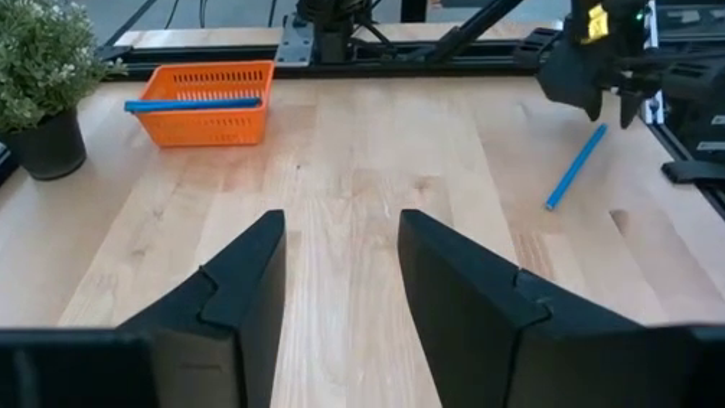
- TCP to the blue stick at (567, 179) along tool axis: 32.6 centimeters
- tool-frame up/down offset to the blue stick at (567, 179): down by 12.6 centimeters
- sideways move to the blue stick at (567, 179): right by 24.9 centimeters
